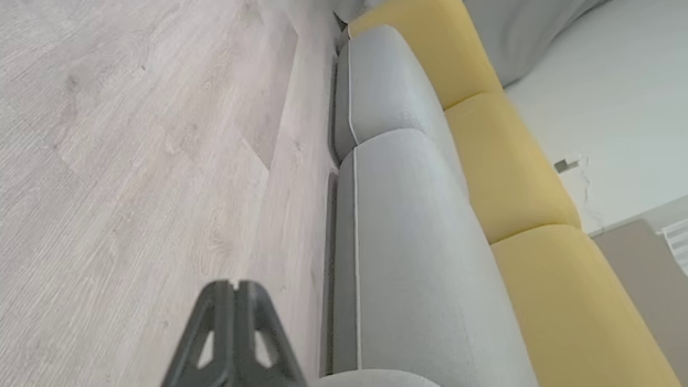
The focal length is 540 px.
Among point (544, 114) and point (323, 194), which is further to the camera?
point (544, 114)

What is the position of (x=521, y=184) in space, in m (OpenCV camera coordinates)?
(0.682, -0.034, 2.267)

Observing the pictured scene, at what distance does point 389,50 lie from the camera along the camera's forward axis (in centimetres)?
247.9

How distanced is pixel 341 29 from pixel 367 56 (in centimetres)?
101.4

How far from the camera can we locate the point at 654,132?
2.664 m

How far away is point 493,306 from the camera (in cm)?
133.1

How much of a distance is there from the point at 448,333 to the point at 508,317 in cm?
46.9

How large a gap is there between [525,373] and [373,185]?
2.118ft

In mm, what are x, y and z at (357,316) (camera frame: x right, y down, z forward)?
(27, 279, 1234)

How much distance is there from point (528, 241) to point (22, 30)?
5.758ft

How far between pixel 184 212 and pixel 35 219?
0.344 m

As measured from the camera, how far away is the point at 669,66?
298.3 cm

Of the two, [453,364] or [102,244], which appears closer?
[102,244]

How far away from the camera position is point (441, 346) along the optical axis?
1070 millimetres

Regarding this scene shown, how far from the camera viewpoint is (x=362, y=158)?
1820 mm

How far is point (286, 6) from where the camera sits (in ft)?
7.977

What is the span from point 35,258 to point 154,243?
244mm

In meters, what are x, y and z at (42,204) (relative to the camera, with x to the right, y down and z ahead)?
(-0.401, 0.011, 0.667)

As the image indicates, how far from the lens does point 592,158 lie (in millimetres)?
2718

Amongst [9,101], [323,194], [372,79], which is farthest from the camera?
[372,79]

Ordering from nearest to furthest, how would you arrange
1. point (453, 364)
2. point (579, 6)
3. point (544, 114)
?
point (453, 364), point (544, 114), point (579, 6)

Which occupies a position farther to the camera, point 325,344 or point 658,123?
point 658,123

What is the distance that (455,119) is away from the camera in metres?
2.934
